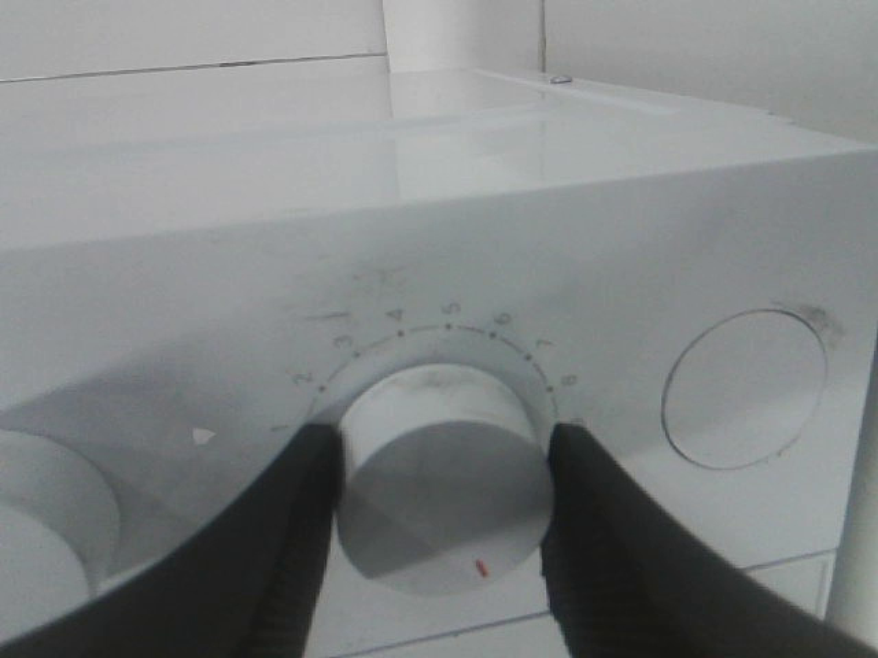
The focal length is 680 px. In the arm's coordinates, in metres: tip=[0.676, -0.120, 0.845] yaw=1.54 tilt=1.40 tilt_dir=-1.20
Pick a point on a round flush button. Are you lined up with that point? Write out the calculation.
Round flush button: at (744, 388)
Going straight down, the gripper lands at: (650, 447)
Offset right in the picture ≈ -0.005 m, ignoring height (the point only appears right of the landing spot because of the viewpoint)
Offset up in the picture ≈ 0.006 m
Picture right, in the arm's axes = (cos(yaw), sin(yaw)) = (cos(1.54), sin(1.54)) = (0.031, 1.000)
Picture up, in the arm's axes = (-sin(yaw), cos(yaw)) = (-1.000, 0.031)
Move = offset right × picture right + offset up × picture up = -0.005 × (0.031, 1.000) + 0.006 × (-1.000, 0.031) = (-0.006, -0.005) m
Goal = tip + move = (0.676, -0.120) + (-0.006, -0.005) = (0.670, -0.125) m
Distance to move = √((-0.006)² + (-0.005)²) = 0.008 m
Lined up (within 0.02 m)? 0.008 < 0.02, so yes
